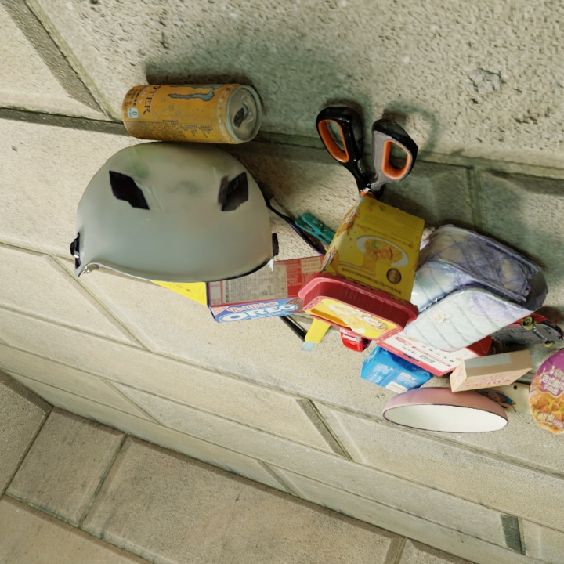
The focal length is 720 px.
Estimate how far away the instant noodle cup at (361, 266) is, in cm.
77.4
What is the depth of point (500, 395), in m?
1.094
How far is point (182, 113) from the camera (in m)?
0.710
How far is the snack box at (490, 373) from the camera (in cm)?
96.4
